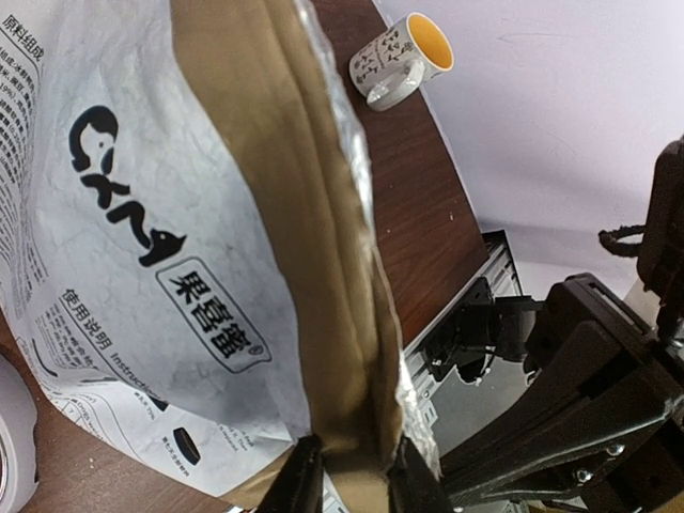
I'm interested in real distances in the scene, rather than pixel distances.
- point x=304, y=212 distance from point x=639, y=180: 59.9 centimetres
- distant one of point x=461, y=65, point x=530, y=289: point x=530, y=289
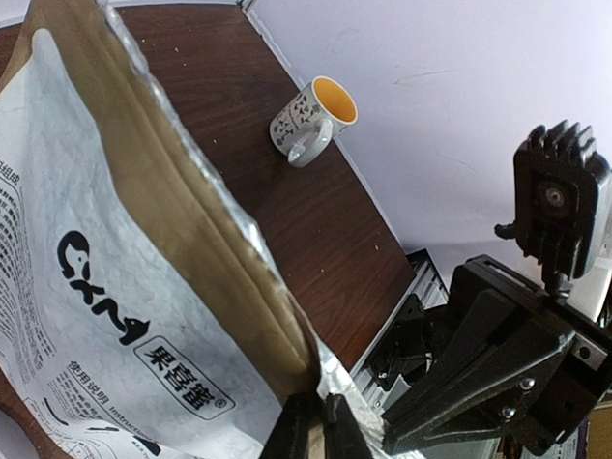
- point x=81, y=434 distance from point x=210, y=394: 10.3 centimetres
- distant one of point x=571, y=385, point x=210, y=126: point x=210, y=126
